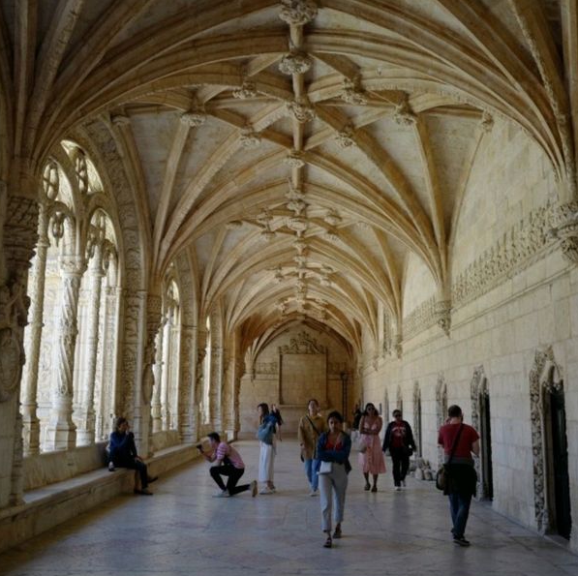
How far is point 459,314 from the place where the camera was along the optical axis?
38.6ft

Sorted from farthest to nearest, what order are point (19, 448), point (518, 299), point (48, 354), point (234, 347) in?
point (234, 347), point (48, 354), point (518, 299), point (19, 448)

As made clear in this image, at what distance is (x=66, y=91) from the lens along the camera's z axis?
6954 mm

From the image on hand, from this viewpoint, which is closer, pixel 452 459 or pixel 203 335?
pixel 452 459

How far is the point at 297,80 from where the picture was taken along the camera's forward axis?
9.74 m

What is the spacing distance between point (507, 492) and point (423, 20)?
5.95 m

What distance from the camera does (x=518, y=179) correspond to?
868 cm

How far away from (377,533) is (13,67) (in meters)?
6.14

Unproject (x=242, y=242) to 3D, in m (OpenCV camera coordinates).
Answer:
(-1.26, -1.23, 18.09)

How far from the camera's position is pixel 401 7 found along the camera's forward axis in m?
7.52

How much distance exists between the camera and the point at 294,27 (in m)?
8.06

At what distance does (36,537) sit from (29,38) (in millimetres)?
5028

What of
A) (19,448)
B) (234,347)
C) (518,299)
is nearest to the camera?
(19,448)

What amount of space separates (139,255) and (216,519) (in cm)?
589

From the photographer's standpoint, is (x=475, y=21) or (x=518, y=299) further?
(x=518, y=299)

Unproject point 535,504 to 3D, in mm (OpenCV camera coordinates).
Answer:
(2846, 2500, 7696)

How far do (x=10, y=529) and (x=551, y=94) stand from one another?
22.7ft

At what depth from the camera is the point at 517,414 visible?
27.4ft

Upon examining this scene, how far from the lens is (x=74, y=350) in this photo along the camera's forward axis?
961cm

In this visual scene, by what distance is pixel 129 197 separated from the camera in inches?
473

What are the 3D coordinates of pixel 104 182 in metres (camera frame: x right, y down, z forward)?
(-3.11, -1.78, 11.28)

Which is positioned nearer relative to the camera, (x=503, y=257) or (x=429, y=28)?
(x=429, y=28)

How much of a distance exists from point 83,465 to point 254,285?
14877mm
